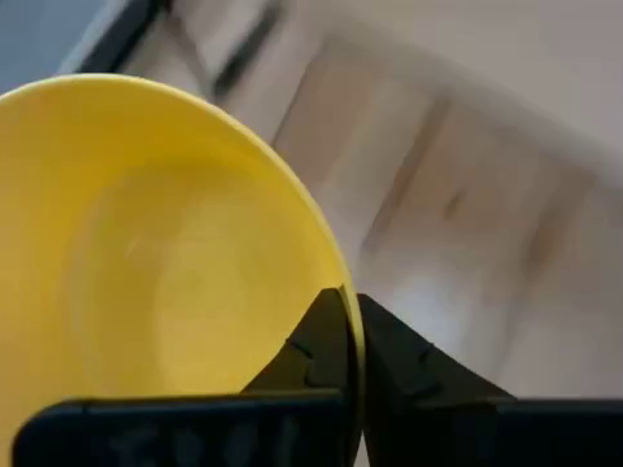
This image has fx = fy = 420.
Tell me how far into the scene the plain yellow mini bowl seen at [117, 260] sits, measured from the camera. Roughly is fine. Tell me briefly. Measured from the camera, the plain yellow mini bowl seen at [117, 260] is 15 centimeters away.
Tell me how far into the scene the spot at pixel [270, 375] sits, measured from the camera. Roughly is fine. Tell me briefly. Measured from the camera, the spot at pixel [270, 375] is 6 centimeters away.
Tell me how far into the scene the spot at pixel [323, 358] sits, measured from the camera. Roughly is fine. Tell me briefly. Measured from the camera, the spot at pixel [323, 358] is 7 centimeters away.
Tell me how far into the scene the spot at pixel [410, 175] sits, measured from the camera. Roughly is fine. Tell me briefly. Measured from the camera, the spot at pixel [410, 175] is 34 centimeters away.
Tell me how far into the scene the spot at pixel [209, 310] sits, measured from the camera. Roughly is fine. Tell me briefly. Measured from the camera, the spot at pixel [209, 310] is 15 centimeters away.
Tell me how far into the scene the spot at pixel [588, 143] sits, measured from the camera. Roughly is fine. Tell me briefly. Measured from the camera, the spot at pixel [588, 143] is 35 centimeters away.
